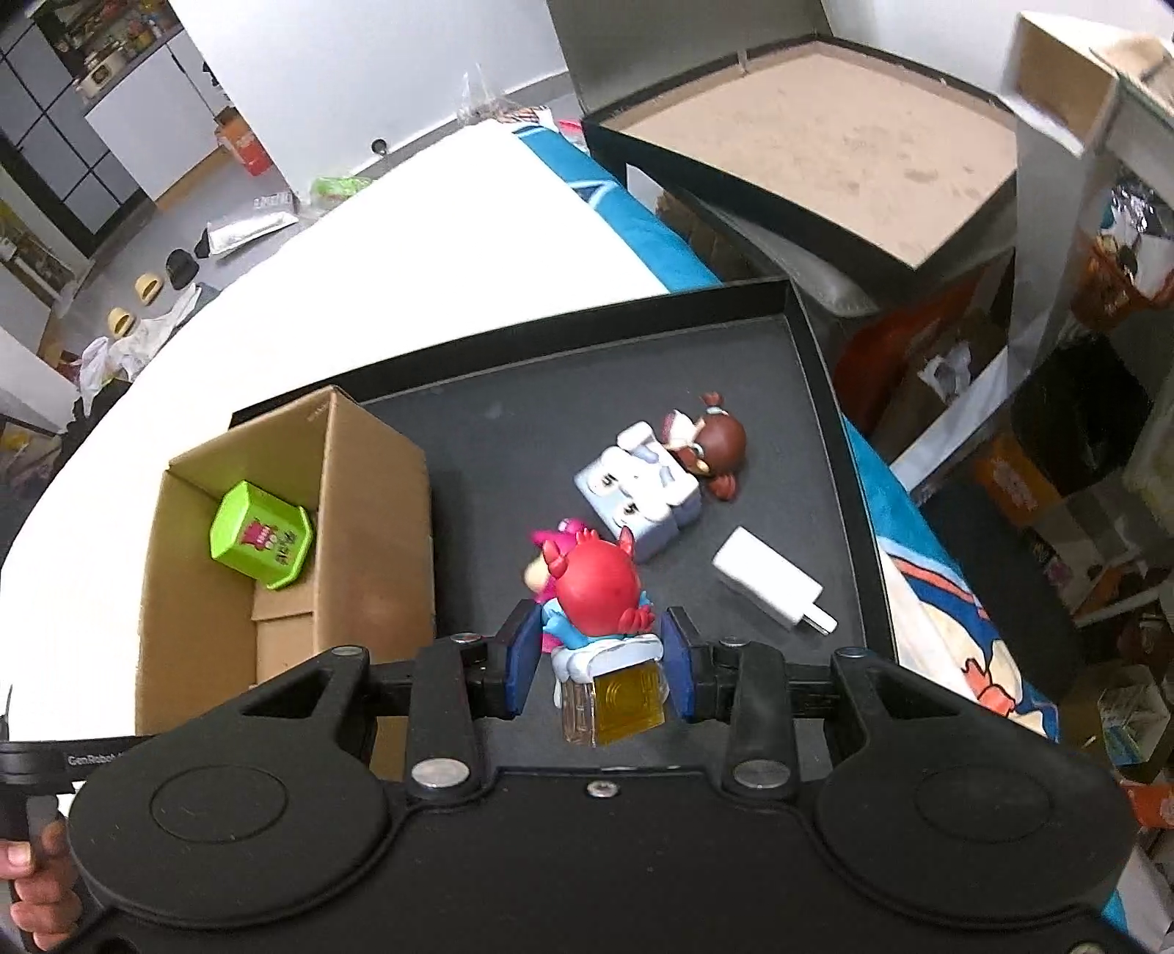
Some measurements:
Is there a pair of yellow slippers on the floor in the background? Yes, there is
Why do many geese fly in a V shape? Flying in a V helps them save energy by using the lift from the bird ahead.
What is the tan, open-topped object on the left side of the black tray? A cardboard box
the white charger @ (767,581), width ~2.4 cm
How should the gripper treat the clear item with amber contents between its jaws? Hold it gently but securely
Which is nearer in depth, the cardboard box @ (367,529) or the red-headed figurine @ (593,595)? the red-headed figurine
